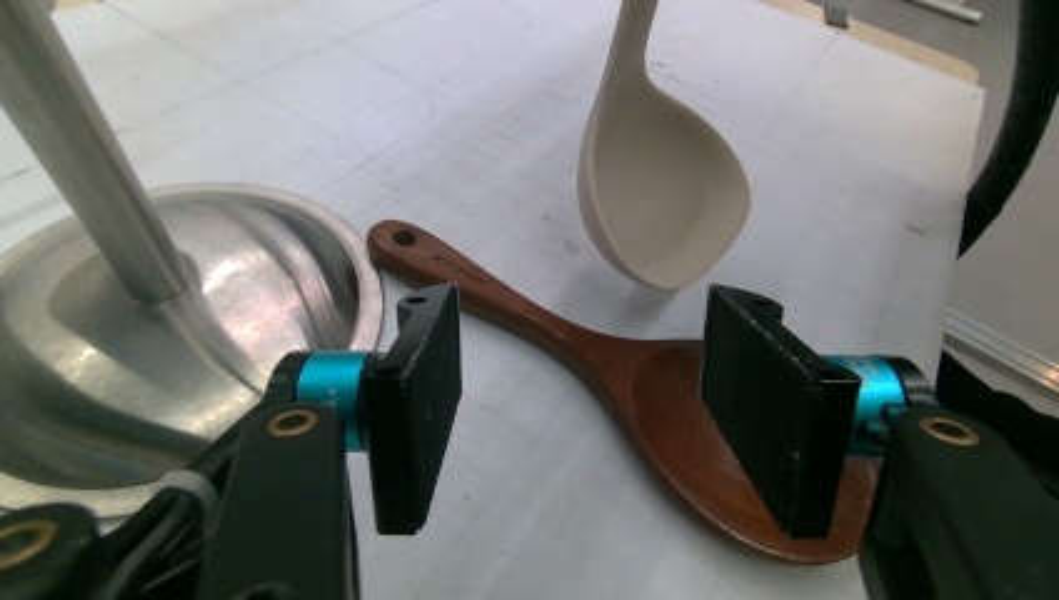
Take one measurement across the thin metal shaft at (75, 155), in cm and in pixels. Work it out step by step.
Physical size ≈ 1.8 cm
Edge pixels: (48, 170), (112, 136)
Apparent size = √((112 − 48)² + (170 − 136)²) = 72 px
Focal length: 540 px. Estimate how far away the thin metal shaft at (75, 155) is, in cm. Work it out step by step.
Distance from the camera = focal length × physical size ÷ apparent size = 540 × 1.8 ÷ 72 = 13.5 cm
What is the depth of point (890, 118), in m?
0.37
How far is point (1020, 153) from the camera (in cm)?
27.4
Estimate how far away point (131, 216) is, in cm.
16.0
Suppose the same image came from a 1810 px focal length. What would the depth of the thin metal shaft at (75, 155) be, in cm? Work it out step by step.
Distance from the camera = focal length × physical size ÷ apparent size = 1810 × 1.8 ÷ 72 = 45.2 cm
